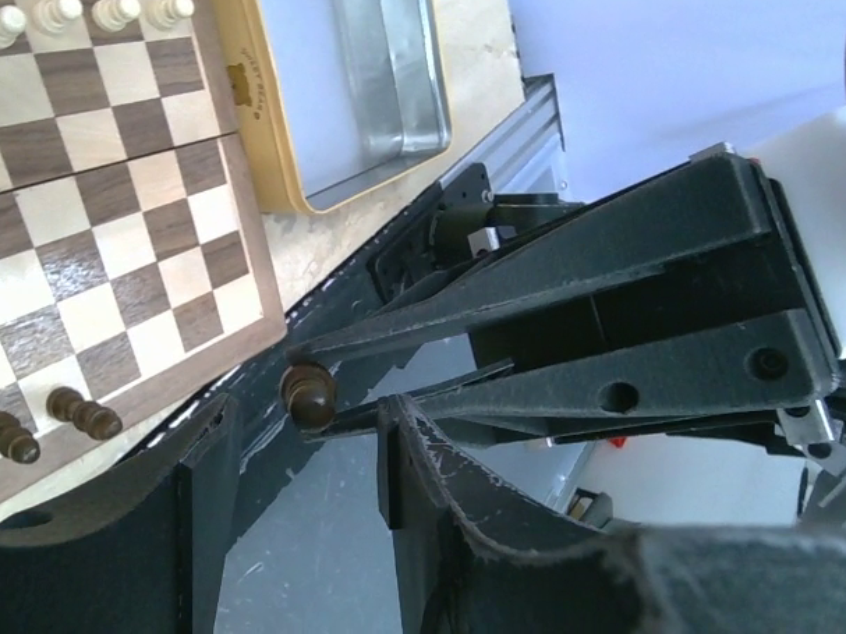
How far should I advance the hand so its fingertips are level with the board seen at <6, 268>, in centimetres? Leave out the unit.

12.4

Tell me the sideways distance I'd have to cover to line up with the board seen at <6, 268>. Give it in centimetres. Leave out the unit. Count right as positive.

-15.6

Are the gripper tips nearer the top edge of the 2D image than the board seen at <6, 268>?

no

